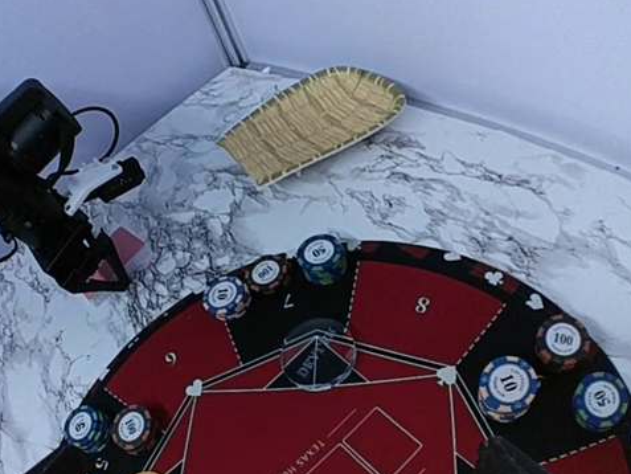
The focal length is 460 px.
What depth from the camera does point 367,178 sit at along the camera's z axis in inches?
18.95

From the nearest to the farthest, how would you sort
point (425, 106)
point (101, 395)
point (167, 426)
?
point (167, 426)
point (101, 395)
point (425, 106)

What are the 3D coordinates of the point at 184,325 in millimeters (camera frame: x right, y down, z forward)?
(-122, 82, 409)

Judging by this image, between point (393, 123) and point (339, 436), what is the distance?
14.35 inches

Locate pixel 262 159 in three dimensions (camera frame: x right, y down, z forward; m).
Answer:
(-0.060, -0.088, 0.514)

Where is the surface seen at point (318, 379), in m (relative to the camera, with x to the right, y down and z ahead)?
(0.003, 0.108, 0.337)

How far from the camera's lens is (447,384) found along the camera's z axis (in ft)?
1.02

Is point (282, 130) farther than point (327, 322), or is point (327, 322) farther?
point (282, 130)

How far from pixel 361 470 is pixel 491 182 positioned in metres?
0.29

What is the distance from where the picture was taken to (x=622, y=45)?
325 millimetres

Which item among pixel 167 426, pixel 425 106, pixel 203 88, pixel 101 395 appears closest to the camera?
pixel 167 426

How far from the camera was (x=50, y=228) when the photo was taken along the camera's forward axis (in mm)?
386

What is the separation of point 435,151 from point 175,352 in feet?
1.10

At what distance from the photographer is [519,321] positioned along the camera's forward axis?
12.92 inches

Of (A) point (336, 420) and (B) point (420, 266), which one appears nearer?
(A) point (336, 420)

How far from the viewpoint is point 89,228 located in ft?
1.31

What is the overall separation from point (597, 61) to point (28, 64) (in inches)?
28.12

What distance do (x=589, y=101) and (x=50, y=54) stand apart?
2.301ft

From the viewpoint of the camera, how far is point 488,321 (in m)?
0.34

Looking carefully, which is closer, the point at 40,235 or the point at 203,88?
the point at 40,235

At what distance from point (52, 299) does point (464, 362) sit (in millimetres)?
462

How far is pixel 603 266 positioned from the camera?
0.34 metres

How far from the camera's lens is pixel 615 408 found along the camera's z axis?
24.8cm
